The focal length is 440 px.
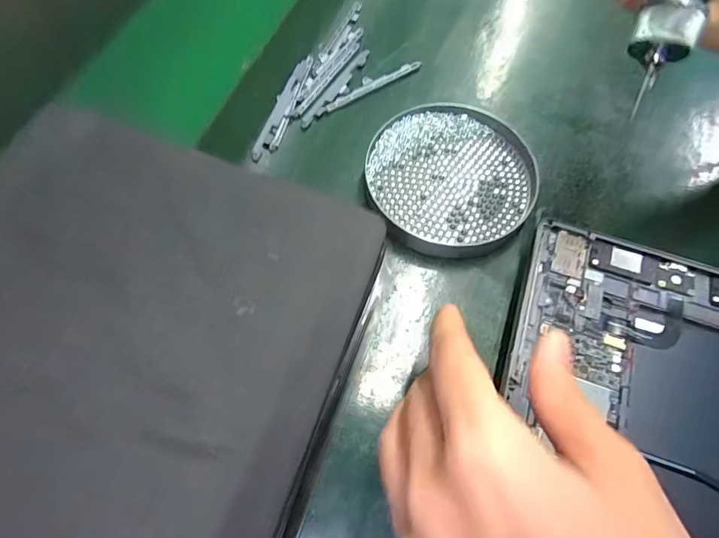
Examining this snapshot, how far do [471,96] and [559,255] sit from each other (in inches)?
6.28

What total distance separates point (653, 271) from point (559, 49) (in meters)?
0.212

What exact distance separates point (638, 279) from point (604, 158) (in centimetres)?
11.1

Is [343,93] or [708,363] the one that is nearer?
[708,363]

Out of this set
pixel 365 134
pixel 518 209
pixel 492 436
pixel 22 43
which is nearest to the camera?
pixel 492 436

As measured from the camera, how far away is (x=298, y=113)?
324 mm

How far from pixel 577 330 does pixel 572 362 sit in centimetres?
1.9

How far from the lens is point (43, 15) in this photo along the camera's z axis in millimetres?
894

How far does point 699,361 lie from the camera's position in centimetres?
23.7

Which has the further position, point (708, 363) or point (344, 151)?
point (344, 151)

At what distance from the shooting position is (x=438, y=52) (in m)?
0.369

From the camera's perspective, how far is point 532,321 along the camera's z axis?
24.2 centimetres

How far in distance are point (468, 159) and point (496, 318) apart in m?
0.116

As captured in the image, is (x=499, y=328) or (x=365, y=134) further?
(x=365, y=134)

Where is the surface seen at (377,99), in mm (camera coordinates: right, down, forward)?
(14, -131, 336)

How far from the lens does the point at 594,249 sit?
260mm

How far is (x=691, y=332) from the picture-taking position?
0.798 ft

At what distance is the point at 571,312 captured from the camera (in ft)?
0.803

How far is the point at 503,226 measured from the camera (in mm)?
288

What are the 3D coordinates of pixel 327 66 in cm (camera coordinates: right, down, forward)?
(-2.5, -16.0, 34.4)

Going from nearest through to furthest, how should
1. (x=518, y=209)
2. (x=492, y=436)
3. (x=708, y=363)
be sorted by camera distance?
(x=492, y=436), (x=708, y=363), (x=518, y=209)

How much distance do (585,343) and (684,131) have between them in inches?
8.43

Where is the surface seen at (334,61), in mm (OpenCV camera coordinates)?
(-20, -165, 347)
